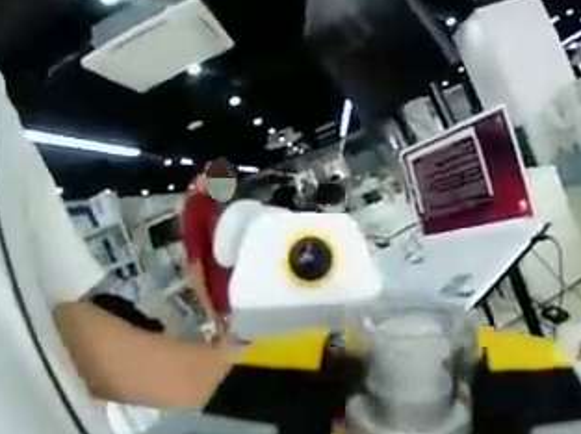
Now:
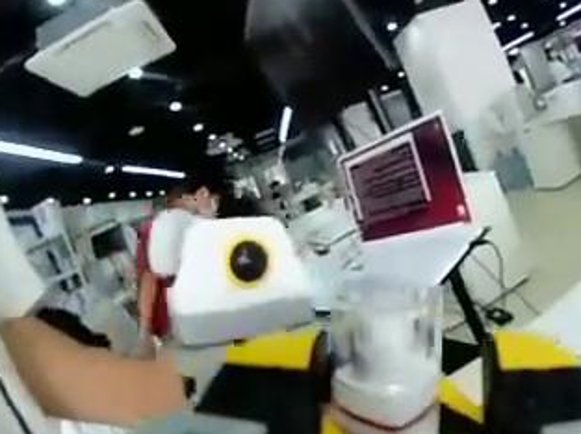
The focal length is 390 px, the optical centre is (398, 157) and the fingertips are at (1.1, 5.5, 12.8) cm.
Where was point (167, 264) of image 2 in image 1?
[231, 251]
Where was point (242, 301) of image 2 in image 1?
[300, 296]
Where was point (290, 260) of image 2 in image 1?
[354, 255]
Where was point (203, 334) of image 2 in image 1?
[254, 330]
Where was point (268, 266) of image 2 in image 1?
[331, 263]
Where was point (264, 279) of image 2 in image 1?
[326, 276]
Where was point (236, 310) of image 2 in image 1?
[294, 305]
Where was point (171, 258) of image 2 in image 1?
[230, 250]
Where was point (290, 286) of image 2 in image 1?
[351, 280]
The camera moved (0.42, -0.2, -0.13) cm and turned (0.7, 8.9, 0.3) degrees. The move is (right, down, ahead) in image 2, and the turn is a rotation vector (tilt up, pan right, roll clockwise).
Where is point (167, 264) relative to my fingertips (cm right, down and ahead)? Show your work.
In image 1: (231, 251)
Lens distortion: too large to triangulate
Depth by eye ≈ 17.4 cm
Right of the camera ≈ -12.2 cm
Down from the camera ≈ 5.6 cm
Offset = (right, down, depth) - fingertips = (-12.2, 5.6, 17.4) - (1.1, 5.5, 12.8) = (-13.3, 0.1, 4.6) cm
Between the fingers? no
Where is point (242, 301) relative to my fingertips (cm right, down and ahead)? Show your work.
In image 1: (300, 296)
Lens distortion: too large to triangulate
Depth by eye ≈ 17.2 cm
Right of the camera ≈ -7.7 cm
Down from the camera ≈ 7.1 cm
Offset = (right, down, depth) - fingertips = (-7.7, 7.1, 17.2) - (1.1, 5.5, 12.8) = (-8.8, 1.6, 4.4) cm
Between the fingers? no
